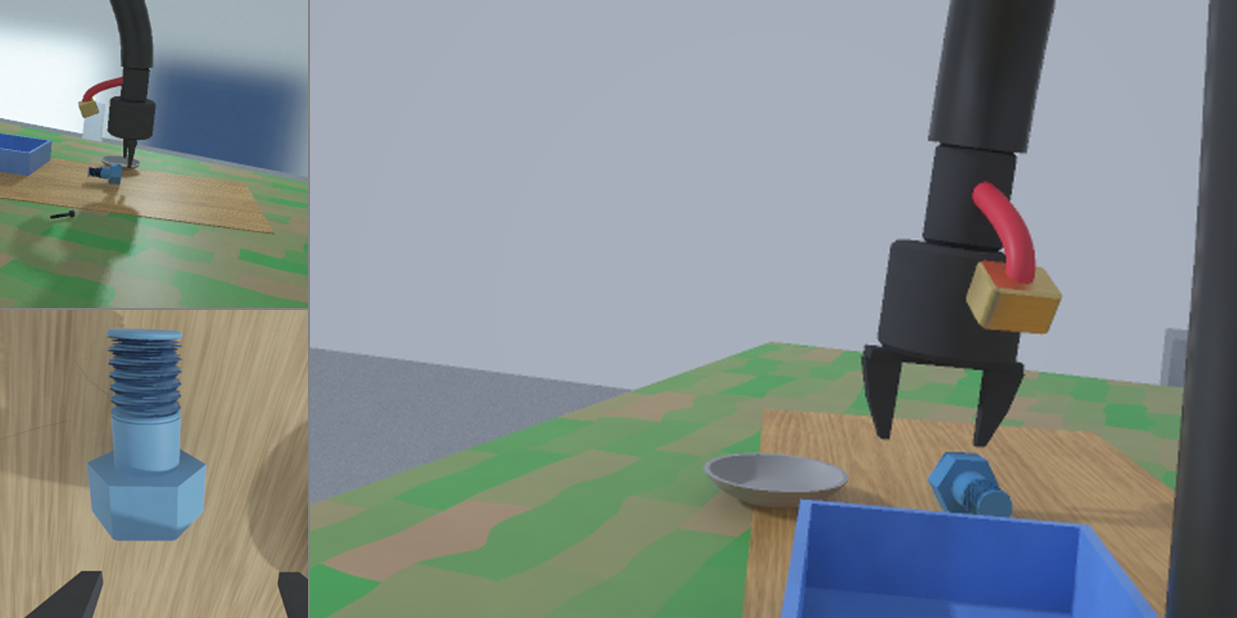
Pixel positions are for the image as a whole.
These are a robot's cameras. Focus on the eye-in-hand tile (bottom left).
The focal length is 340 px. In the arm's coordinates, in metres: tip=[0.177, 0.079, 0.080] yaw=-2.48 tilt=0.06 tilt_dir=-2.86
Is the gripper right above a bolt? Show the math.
Bolt: pixel (146, 444)
Spot straight below the gripper: (185, 516)
Error right in the image ≈ -0.012 m
Error up in the image ≈ 0.038 m
Image right, in the arm's axes = (cos(yaw), sin(yaw)) = (cos(-2.48), sin(-2.48)) = (-0.789, -0.614)
Image up, in the arm's axes = (-sin(yaw), cos(yaw)) = (0.614, -0.789)
Move = error right * image right + error up * image up = -0.012 * (-0.789, -0.614) + 0.038 * (0.614, -0.789) = (0.033, -0.023) m
Goal = tip + move = (0.177, 0.079) + (0.033, -0.023) = (0.210, 0.056) m
Distance to move = sqrt(0.033^2 + (-0.023)^2) = 0.040 m
Lined up (within 0.02 m)? 0.040 >= 0.02, so no
